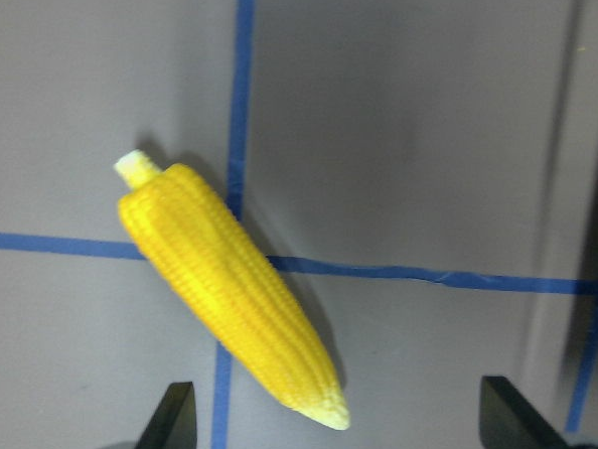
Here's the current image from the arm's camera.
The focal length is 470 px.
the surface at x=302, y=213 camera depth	28 centimetres
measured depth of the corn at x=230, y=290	25 centimetres
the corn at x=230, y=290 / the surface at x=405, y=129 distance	14 centimetres
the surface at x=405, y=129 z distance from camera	28 centimetres
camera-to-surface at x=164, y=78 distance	26 centimetres
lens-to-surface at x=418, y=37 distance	27 centimetres
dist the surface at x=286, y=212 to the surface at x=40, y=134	15 centimetres
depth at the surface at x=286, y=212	28 centimetres
